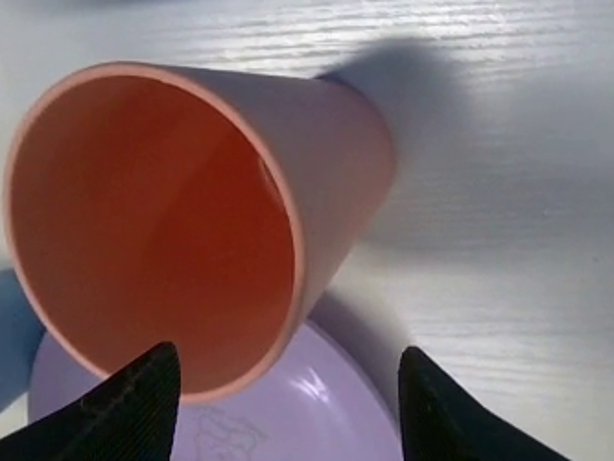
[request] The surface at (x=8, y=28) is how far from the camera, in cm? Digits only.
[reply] 33.4
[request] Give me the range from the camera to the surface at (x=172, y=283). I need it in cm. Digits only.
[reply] 22.8
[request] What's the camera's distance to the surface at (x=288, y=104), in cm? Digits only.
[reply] 19.8
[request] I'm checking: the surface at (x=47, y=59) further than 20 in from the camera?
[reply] nope
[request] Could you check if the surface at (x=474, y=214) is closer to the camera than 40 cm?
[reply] yep
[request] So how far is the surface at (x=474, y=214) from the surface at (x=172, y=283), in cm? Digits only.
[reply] 11.9
